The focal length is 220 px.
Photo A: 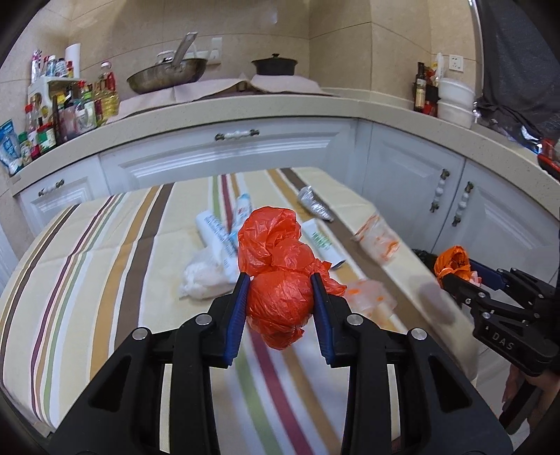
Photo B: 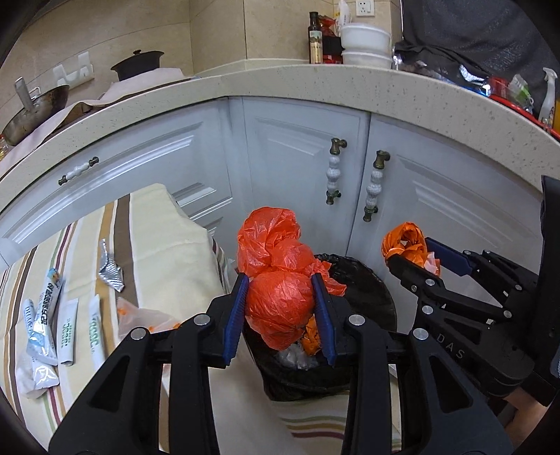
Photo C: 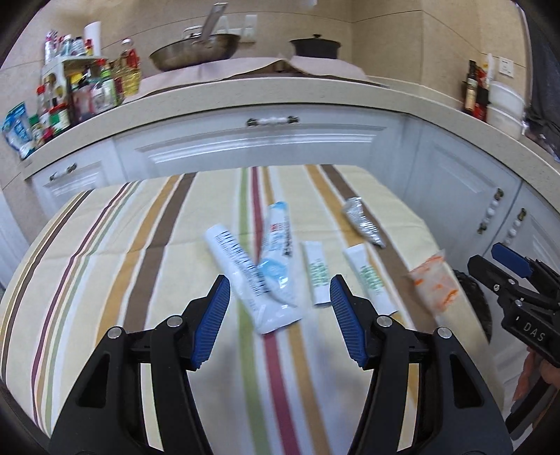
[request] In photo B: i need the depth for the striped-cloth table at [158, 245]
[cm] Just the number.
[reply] 23.2
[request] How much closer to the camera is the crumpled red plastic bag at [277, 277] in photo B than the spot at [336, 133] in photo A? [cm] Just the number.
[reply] 54.4
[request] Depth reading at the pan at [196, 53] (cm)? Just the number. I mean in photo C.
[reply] 43.8
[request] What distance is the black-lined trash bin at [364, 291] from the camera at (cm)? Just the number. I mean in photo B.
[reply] 40.3
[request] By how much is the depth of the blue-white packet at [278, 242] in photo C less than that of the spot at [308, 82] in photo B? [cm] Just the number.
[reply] 5.8
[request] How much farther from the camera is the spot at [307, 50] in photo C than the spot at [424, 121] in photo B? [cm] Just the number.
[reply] 38.3
